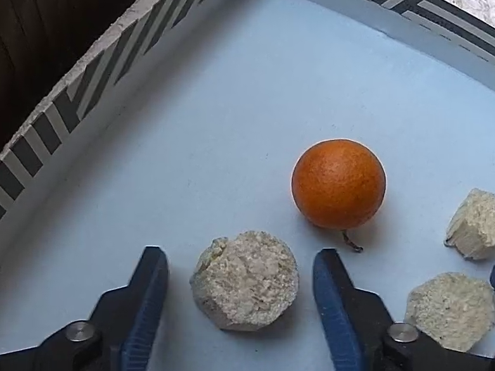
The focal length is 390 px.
Sweeping a sheet leftward across the whole view, which ends up covered last: the pale rough chunk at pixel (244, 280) or the orange at pixel (336, 180)?
the pale rough chunk
To increase the gap between the orange at pixel (336, 180) and the pale rough chunk by moving only the orange at pixel (336, 180), do I sweep it right or left in the image?
right
